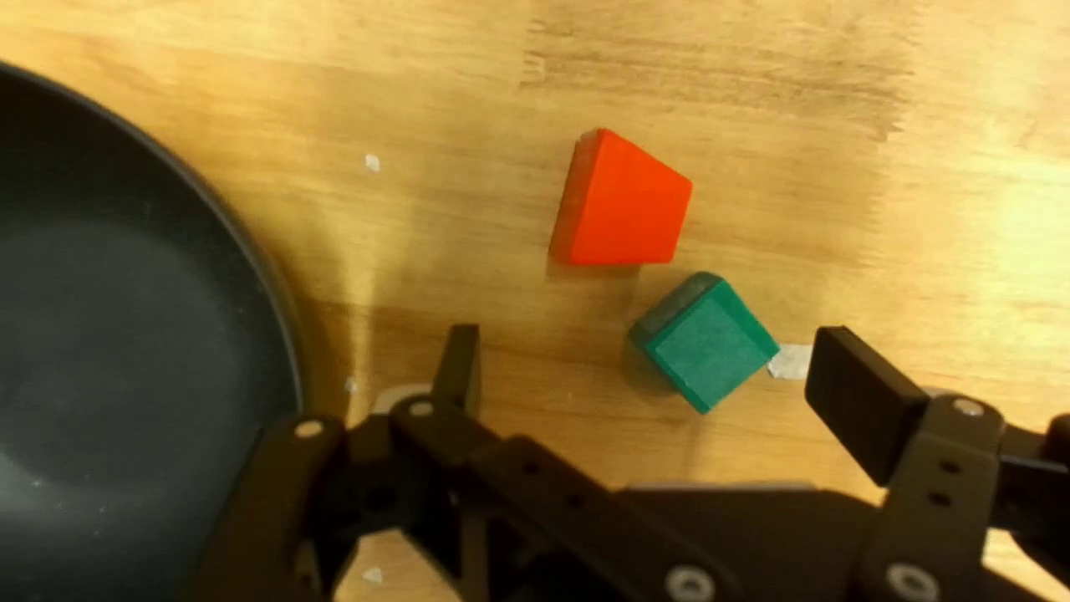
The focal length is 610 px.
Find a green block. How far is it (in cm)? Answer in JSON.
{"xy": [708, 344], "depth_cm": 19.8}
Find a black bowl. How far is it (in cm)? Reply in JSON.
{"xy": [125, 335], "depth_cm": 20.9}
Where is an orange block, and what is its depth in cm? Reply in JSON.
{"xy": [633, 208], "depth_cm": 17.5}
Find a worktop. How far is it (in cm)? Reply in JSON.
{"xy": [443, 167], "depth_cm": 20.8}
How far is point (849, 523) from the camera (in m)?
0.09
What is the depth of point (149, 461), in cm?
21.3
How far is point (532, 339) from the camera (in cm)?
22.0
